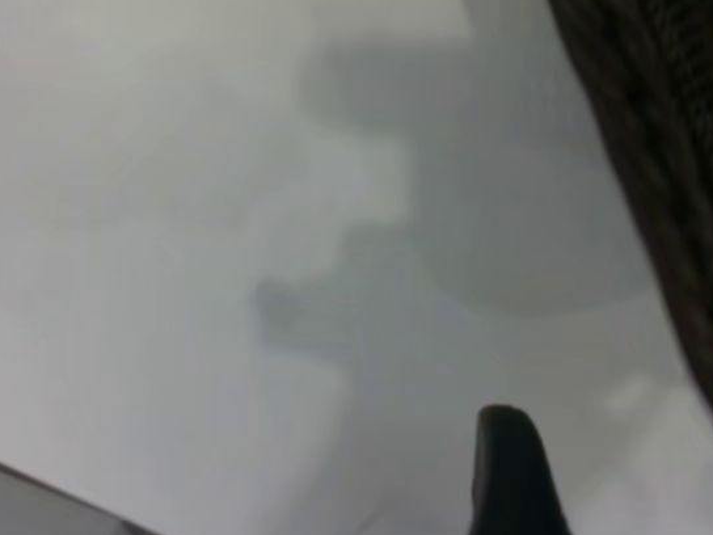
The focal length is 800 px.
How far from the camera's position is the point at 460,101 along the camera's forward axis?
24.8 cm

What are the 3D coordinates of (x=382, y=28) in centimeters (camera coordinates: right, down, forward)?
(0.8, -7.3, 24.7)

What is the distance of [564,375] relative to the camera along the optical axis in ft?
0.833

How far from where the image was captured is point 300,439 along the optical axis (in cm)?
25.9

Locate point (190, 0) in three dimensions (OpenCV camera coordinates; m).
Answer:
(-0.051, -0.082, 0.248)

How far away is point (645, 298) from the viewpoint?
251mm

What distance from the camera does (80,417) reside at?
0.855 feet

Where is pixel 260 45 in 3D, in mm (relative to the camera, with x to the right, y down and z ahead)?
(-30, -68, 249)

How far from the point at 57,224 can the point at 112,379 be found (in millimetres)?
52

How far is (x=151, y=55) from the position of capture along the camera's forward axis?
250 millimetres

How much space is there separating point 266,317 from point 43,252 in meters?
0.073

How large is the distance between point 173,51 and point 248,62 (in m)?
0.023

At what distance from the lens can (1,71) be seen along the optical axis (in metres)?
0.252

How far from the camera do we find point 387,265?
0.830ft

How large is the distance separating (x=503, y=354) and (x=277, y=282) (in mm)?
76

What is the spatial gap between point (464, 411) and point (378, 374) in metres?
0.030

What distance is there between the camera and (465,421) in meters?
0.256

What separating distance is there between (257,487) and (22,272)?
10.2 cm
